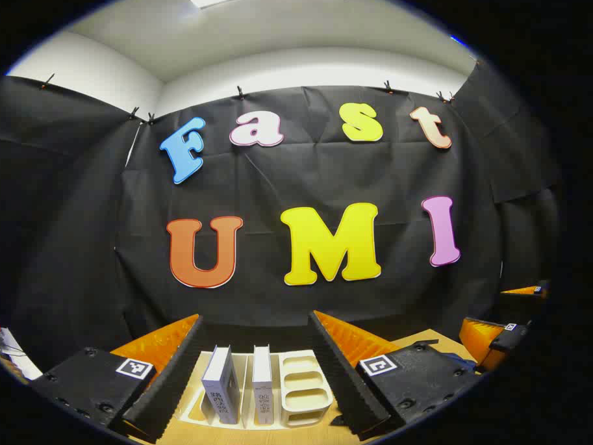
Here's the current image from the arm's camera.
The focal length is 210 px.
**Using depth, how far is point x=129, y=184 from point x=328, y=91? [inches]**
Approximately 41.5in.

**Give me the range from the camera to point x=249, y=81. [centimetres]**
Roughly 92.0cm.

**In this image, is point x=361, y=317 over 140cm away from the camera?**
No

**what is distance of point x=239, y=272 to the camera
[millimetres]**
That's 651mm.

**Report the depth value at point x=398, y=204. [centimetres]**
The depth is 70.3cm.

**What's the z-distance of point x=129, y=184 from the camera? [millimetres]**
626mm, roughly.

